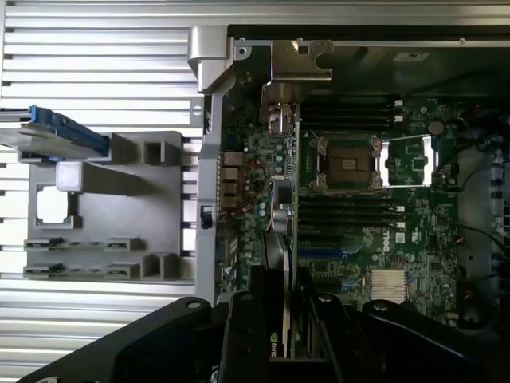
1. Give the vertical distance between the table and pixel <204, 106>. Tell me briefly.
It's 14.8 cm up.
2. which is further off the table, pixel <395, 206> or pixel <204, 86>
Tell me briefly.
It's pixel <204, 86>.
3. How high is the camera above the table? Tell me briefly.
It's 42.7 cm up.
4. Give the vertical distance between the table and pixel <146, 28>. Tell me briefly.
It's 0.0 cm up.
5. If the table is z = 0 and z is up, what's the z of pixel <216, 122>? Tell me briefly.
Its height is 14.9 cm.
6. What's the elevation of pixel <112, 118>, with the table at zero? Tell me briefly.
Its height is 0.0 cm.
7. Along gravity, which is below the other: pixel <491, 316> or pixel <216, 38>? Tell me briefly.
It's pixel <491, 316>.
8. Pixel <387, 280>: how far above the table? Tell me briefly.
Its height is 1.8 cm.
